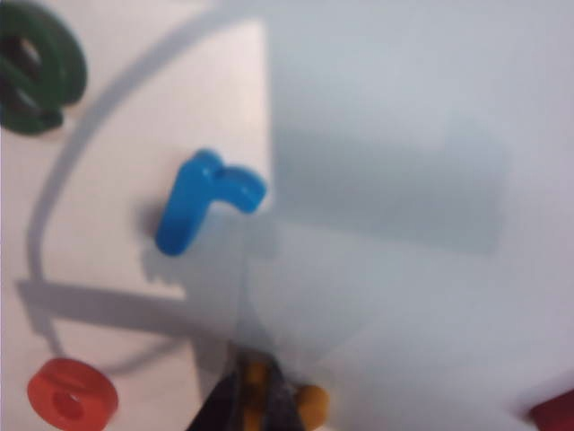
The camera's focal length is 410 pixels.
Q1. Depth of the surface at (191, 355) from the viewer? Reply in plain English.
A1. Around 0.104 meters.

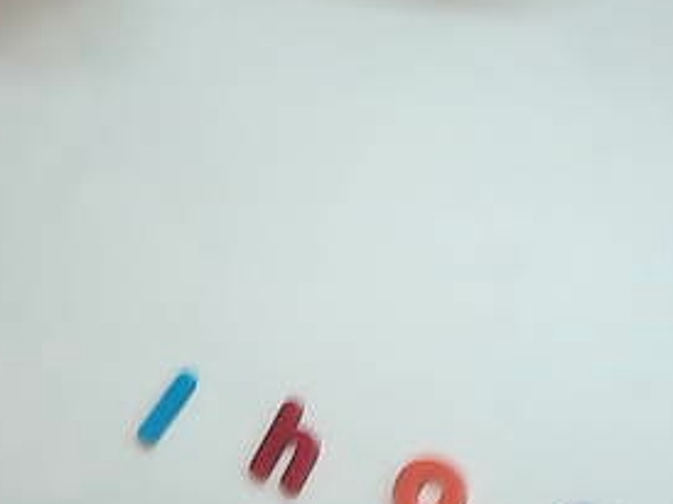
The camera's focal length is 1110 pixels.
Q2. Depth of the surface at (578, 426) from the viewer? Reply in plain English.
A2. Around 0.373 meters.

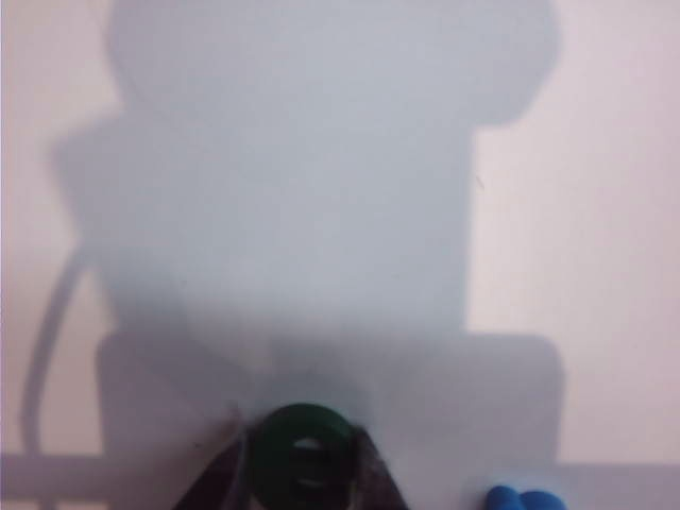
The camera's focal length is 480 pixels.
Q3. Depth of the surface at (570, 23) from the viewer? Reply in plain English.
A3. Around 0.081 meters.

